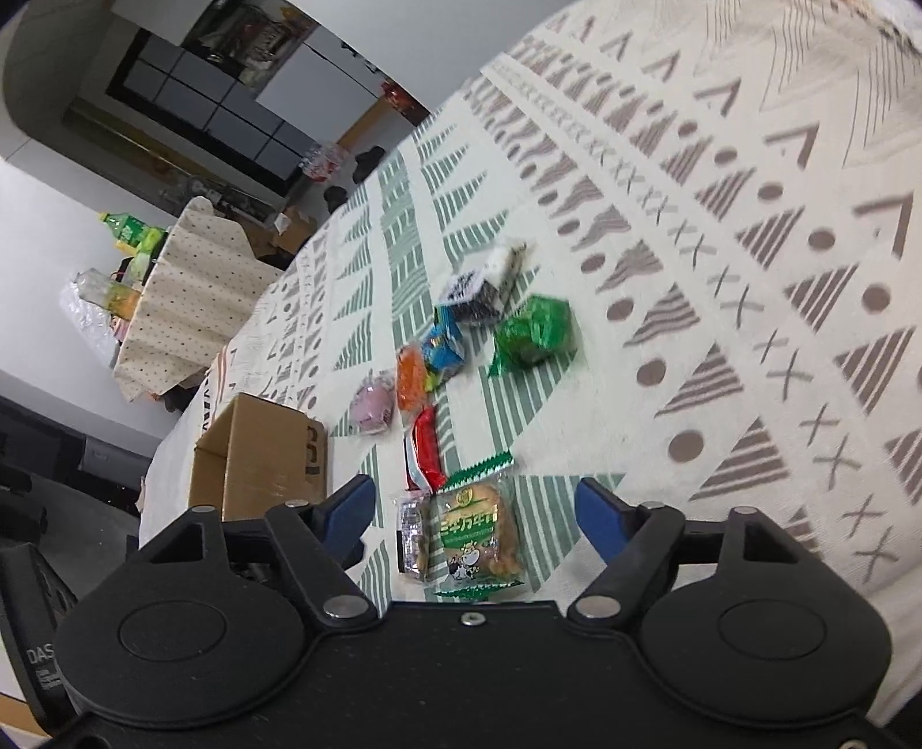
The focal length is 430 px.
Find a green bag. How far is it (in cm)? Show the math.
Location: (535, 334)
Endpoints: (494, 340), (572, 322)
Apparent size = sqrt((572 - 494)^2 + (340 - 322)^2) = 80 px
Physical size: about 4.8 cm
Depth = focal length * physical size / apparent size = 430 * 4.8 / 80 = 25.8 cm
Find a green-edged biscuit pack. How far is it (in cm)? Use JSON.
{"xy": [475, 532], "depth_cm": 23.0}
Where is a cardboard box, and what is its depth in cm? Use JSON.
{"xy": [259, 454], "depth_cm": 33.3}
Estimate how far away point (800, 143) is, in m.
0.178
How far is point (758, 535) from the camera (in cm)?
7.2
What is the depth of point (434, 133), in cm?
53.5
